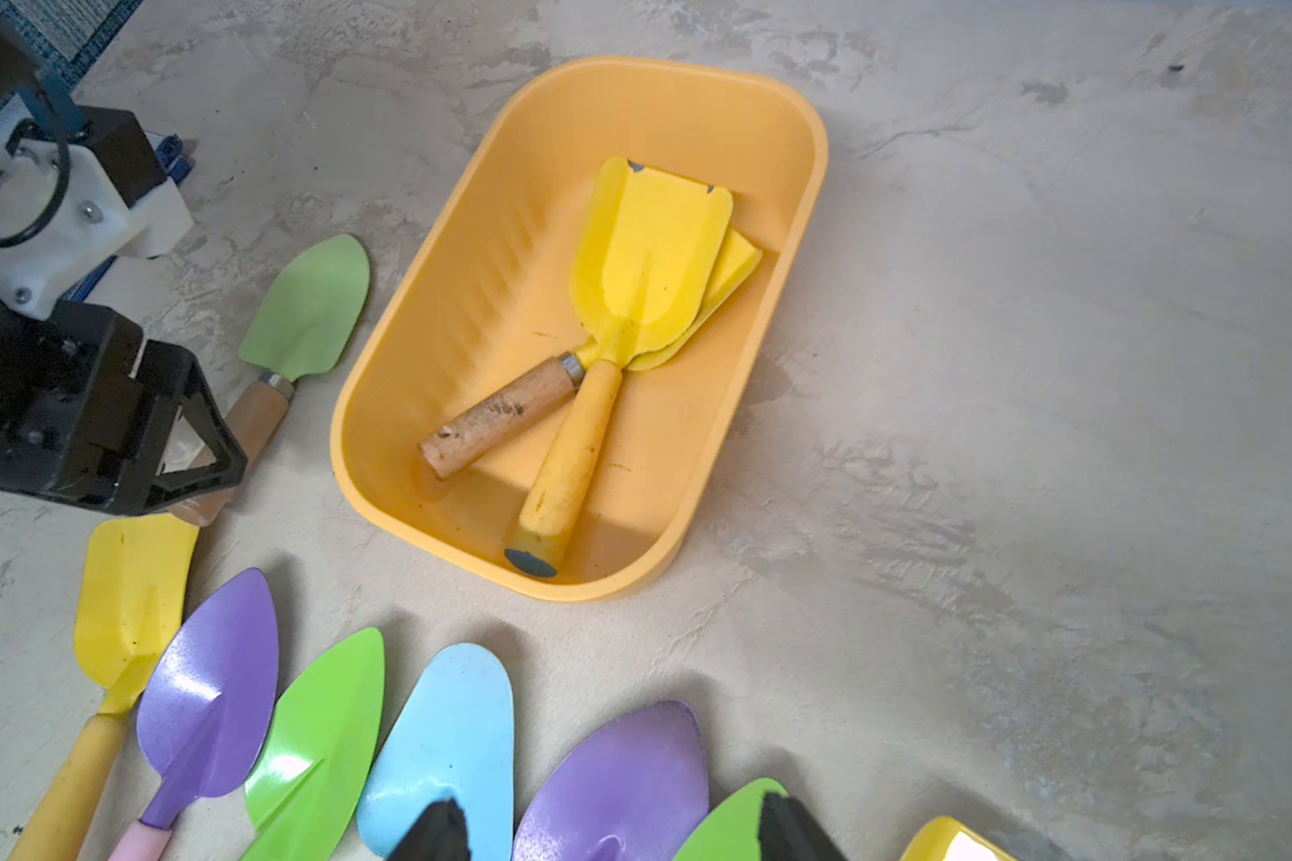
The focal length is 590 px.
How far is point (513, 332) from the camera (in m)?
0.34
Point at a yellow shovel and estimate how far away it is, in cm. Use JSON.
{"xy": [655, 230], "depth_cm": 30.5}
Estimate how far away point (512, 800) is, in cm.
25.0
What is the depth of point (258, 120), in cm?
45.0
